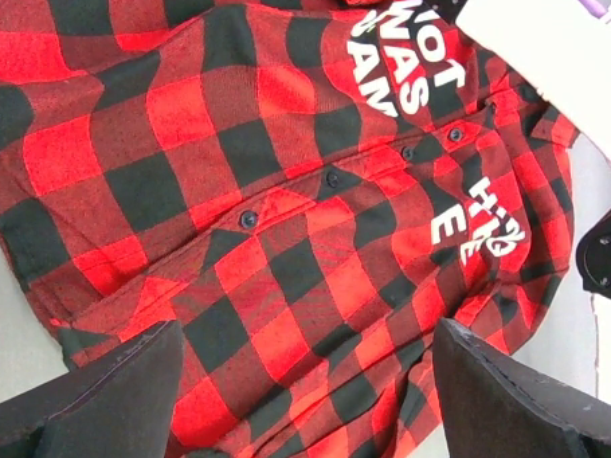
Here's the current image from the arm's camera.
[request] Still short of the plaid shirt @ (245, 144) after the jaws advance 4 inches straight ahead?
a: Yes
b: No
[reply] a
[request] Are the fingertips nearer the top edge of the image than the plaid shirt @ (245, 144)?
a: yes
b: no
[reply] b
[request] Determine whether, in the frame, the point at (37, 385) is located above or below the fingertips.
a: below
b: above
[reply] a
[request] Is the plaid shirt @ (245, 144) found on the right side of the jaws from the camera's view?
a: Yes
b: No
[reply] b
